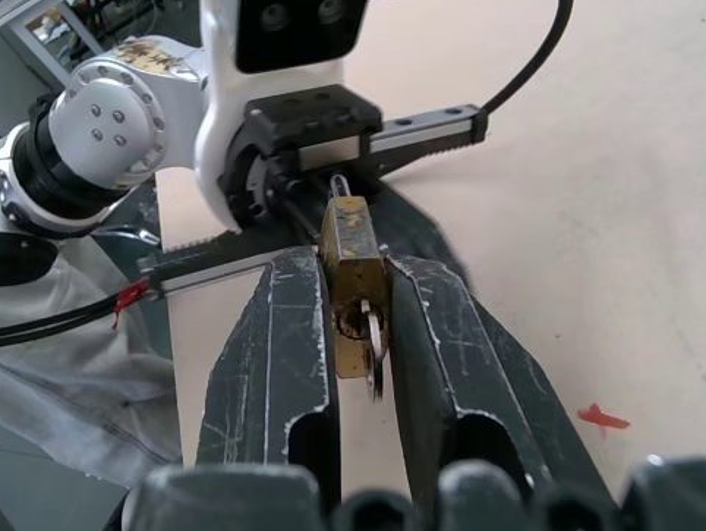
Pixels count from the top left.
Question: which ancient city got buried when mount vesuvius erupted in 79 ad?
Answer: pompeii

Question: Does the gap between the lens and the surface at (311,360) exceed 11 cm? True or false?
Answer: false

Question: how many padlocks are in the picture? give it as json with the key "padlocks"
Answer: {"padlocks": 1}

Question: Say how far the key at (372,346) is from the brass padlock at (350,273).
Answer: 1.2 cm

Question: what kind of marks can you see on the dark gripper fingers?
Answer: they're covered in pale scratches, with worn, chipped edges.

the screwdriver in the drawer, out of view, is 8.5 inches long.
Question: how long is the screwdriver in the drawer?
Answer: the screwdriver in the drawer is 8.5 inches long.

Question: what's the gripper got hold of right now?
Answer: it's holding a brass padlock between its two dark fingers.

